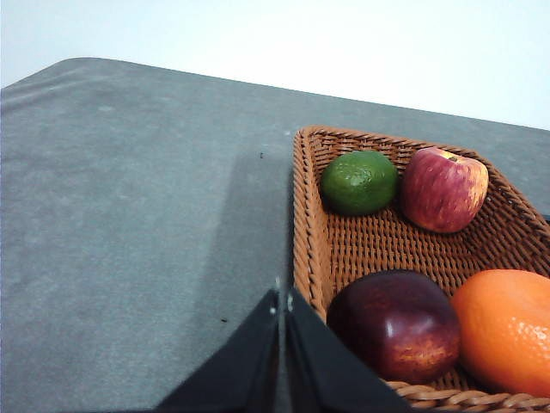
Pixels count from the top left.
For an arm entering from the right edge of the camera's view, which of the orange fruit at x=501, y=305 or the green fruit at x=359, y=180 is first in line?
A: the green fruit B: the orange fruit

B

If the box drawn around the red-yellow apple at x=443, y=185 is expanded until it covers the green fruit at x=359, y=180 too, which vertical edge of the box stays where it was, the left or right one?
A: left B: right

B

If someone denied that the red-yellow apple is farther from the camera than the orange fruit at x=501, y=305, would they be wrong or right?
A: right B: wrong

B

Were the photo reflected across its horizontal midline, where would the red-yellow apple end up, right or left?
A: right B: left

A

